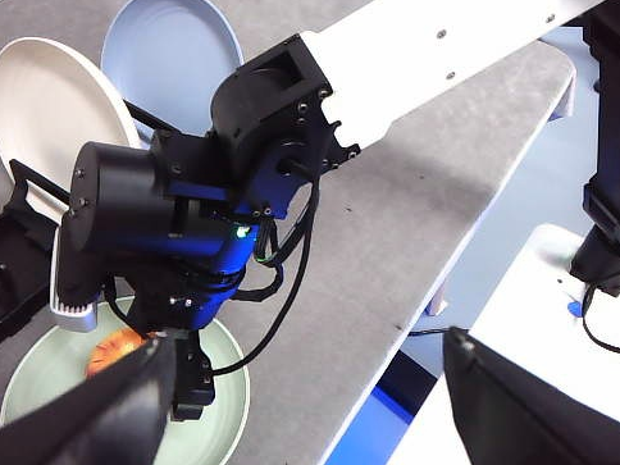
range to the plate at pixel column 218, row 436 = 0.487 m
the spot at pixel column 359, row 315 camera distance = 0.589 m
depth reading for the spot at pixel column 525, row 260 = 0.648 m
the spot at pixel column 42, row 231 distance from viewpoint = 0.604 m
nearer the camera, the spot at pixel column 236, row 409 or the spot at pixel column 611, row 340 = The spot at pixel column 236, row 409
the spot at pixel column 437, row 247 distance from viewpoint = 0.653 m
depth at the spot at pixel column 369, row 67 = 0.309 m
